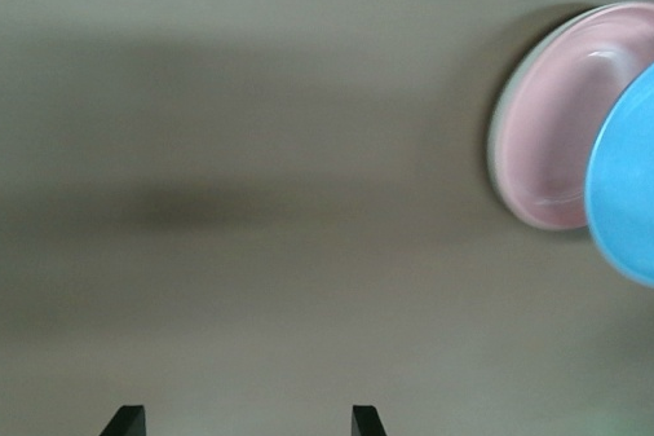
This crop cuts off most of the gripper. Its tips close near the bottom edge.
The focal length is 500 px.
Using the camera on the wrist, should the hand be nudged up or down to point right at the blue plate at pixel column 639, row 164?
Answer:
Camera frame says up.
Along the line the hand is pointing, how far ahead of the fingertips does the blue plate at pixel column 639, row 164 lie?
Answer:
28.8 cm.
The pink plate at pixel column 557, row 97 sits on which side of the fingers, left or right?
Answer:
The pink plate at pixel column 557, row 97? right.
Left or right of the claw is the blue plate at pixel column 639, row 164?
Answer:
Easy: right.
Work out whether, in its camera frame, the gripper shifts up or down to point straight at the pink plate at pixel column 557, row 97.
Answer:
Up, in the camera frame.
